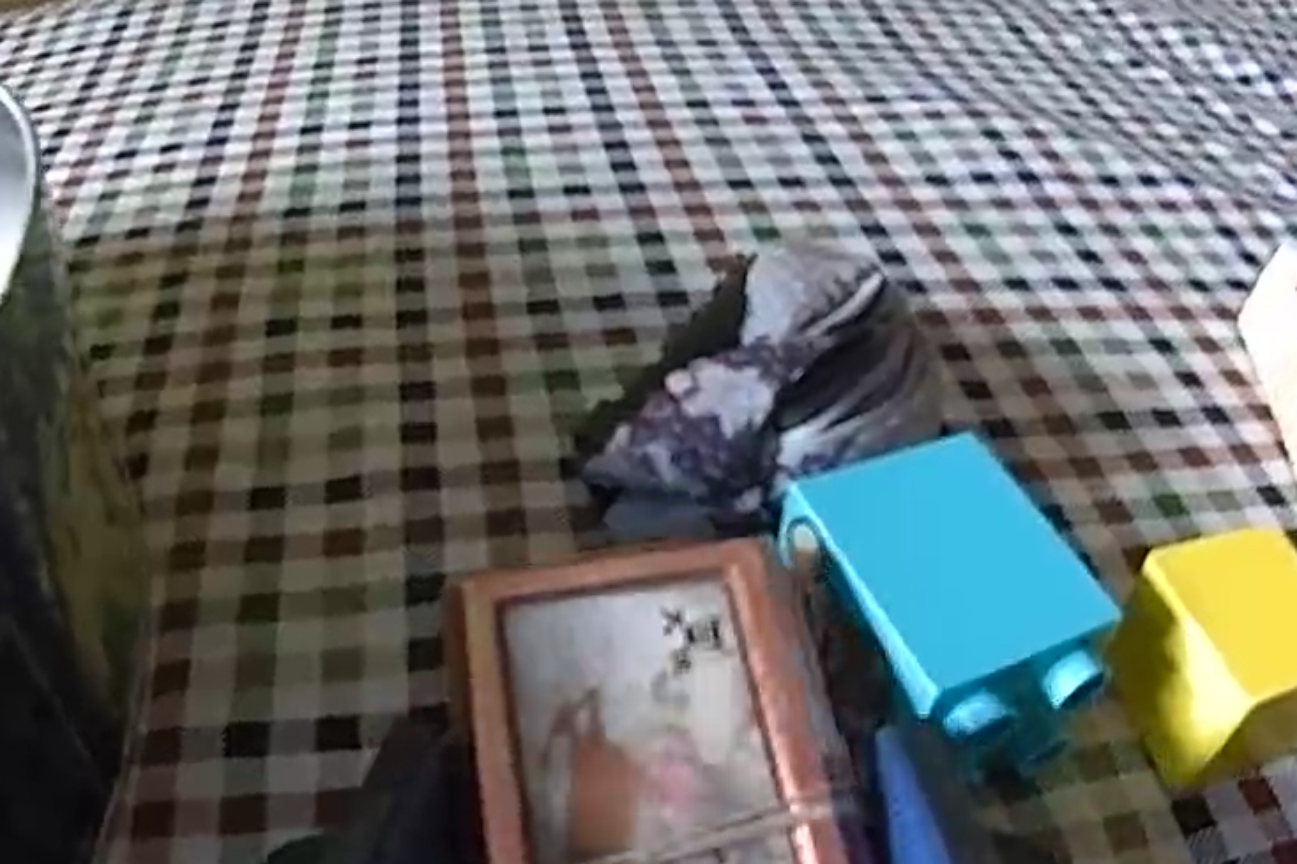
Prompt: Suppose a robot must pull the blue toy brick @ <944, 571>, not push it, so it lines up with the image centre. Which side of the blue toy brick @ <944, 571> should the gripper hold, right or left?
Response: Left.

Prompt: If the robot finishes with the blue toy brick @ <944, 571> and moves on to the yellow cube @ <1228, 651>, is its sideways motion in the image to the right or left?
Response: Right.

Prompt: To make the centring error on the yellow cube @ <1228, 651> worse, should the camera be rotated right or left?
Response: Left.

